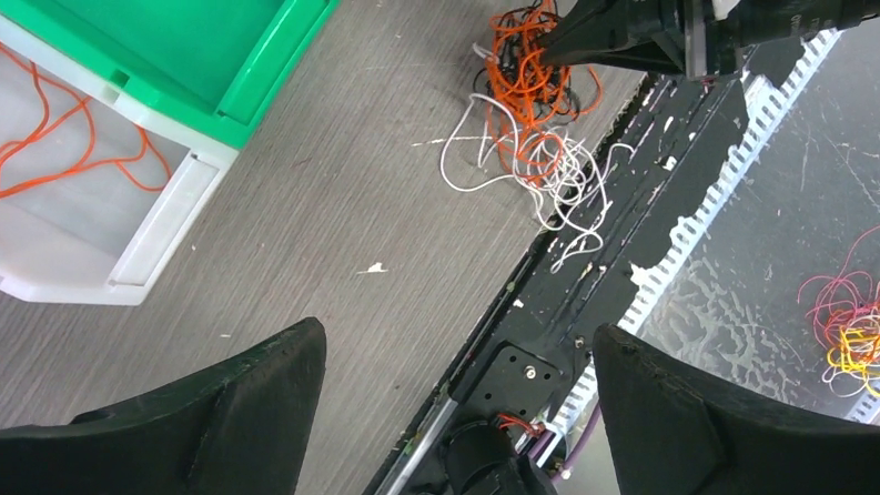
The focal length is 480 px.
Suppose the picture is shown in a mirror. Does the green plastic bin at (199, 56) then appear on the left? no
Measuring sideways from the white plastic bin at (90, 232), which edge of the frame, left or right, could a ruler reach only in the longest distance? right
